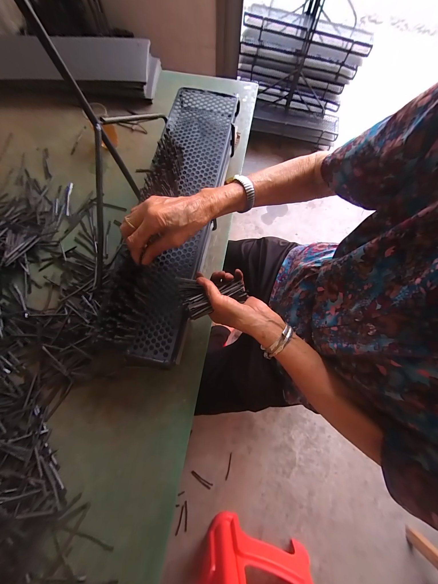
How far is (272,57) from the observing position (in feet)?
3.73

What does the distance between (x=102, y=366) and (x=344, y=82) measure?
1743 millimetres

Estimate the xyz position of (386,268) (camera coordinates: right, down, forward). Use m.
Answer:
(0.179, -0.025, 0.224)

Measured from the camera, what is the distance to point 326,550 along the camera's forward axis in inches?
32.35

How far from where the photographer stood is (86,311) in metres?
0.42

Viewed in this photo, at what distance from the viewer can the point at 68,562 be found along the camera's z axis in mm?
330

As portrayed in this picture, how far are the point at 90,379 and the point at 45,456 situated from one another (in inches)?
5.30

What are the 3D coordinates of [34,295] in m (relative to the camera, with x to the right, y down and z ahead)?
(-0.401, 0.007, 0.454)

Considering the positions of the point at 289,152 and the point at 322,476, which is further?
the point at 289,152

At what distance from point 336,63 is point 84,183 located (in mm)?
1412

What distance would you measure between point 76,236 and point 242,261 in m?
0.42

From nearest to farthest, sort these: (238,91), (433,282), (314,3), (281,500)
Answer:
(433,282) → (238,91) → (281,500) → (314,3)

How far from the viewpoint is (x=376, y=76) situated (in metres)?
1.12

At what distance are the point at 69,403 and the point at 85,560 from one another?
0.24 m

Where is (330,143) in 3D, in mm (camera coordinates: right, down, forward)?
(665, -878, 1244)

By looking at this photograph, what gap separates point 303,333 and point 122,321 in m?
0.30

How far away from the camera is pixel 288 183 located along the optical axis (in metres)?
0.36

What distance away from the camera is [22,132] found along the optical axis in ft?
1.89

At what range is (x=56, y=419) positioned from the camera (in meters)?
0.39

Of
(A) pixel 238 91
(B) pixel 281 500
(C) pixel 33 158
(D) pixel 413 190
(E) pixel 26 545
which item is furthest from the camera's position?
(B) pixel 281 500

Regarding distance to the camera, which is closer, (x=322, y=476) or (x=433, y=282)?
(x=433, y=282)

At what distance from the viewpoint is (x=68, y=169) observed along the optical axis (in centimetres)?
54.5

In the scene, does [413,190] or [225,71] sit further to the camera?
[225,71]
